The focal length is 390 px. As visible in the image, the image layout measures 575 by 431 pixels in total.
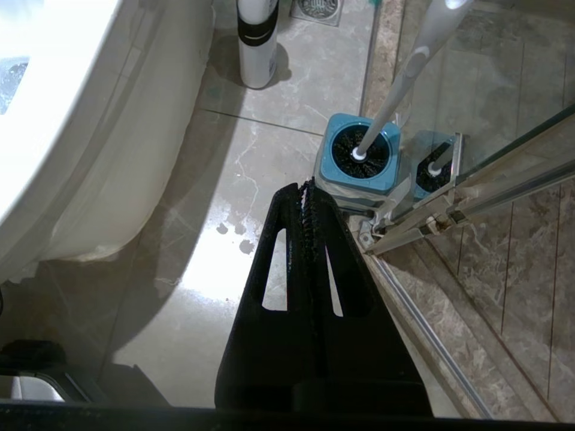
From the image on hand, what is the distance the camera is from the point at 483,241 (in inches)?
26.65

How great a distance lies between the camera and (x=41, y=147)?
261 mm

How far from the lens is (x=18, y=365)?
0.380m

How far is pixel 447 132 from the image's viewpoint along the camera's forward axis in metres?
0.391

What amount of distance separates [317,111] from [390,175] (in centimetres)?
26.6

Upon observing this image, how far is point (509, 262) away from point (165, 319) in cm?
58.5

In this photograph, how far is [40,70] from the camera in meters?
0.273

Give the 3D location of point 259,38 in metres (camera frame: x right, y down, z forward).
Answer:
(-0.046, -0.273, 0.591)

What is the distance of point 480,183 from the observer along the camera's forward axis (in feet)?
1.059

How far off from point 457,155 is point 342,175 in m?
0.179

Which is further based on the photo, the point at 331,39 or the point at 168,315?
the point at 331,39

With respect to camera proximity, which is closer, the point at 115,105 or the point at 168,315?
the point at 115,105

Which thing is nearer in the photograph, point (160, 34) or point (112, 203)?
point (160, 34)

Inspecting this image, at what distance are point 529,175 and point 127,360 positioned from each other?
60.1cm

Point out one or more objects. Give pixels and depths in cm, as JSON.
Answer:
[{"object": "slim white toilet brush", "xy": [406, 71], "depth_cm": 35.7}]

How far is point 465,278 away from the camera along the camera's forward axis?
25.89 inches

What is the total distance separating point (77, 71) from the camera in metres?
0.276

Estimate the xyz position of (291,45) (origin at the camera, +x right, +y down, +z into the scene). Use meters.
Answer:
(0.006, -0.331, 0.751)
